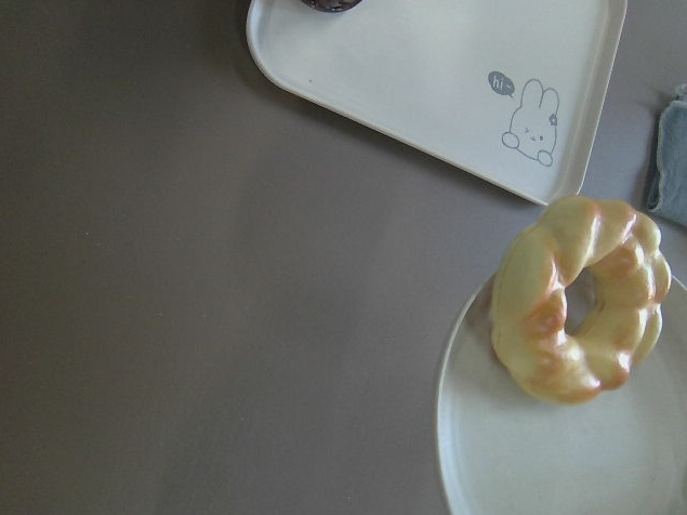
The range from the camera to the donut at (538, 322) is 19.7 centimetres.
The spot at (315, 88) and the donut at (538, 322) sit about 21.2 centimetres from each other.
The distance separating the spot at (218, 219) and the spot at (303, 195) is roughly 5.9 centimetres.
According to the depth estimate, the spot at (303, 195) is 33.3 centimetres from the camera.
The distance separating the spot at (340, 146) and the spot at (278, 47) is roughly 7.3 centimetres.
